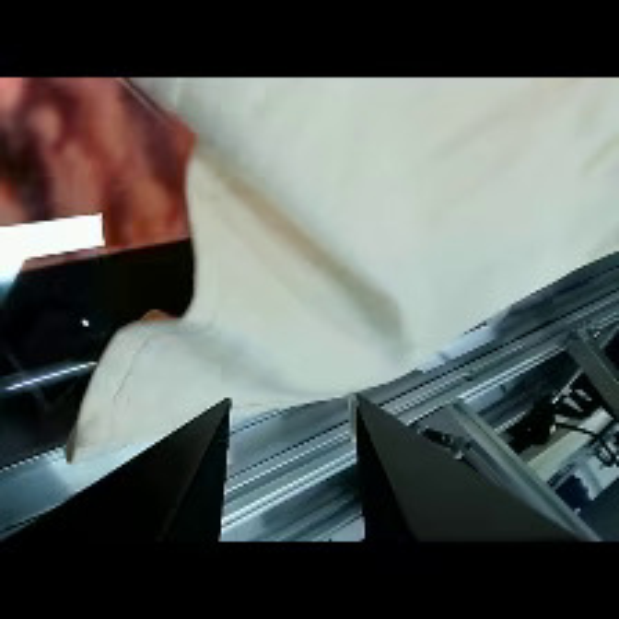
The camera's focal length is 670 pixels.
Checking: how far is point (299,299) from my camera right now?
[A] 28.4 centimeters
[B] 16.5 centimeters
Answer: [A] 28.4 centimeters
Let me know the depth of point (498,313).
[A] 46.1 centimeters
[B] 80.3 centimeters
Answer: [A] 46.1 centimeters
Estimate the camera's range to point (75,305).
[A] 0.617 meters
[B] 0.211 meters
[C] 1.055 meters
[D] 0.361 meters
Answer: [B] 0.211 meters
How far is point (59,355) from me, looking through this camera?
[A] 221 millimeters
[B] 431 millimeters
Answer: [A] 221 millimeters
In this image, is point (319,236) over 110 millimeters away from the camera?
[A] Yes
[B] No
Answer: [A] Yes
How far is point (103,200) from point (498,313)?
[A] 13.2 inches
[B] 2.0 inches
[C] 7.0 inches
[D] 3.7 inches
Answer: [A] 13.2 inches
